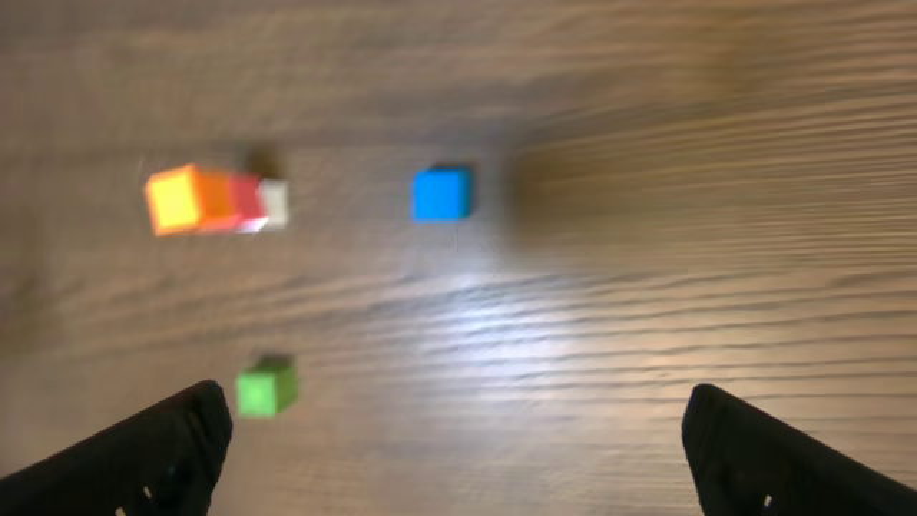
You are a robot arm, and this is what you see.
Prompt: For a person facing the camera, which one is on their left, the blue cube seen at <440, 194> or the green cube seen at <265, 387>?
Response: the blue cube

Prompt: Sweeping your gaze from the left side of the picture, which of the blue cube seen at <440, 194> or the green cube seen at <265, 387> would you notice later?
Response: the blue cube

